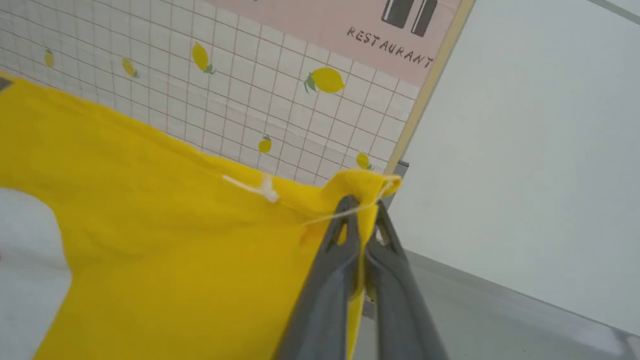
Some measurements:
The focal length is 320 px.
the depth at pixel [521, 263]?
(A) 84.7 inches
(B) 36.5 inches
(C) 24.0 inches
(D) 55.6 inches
B
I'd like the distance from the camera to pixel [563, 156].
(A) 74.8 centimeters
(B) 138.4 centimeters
A
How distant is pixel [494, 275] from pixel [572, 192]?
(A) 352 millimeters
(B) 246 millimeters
A
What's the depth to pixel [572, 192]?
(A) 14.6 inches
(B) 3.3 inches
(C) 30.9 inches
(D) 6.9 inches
C
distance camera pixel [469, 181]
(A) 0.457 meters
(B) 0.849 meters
B
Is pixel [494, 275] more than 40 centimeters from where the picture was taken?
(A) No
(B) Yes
B
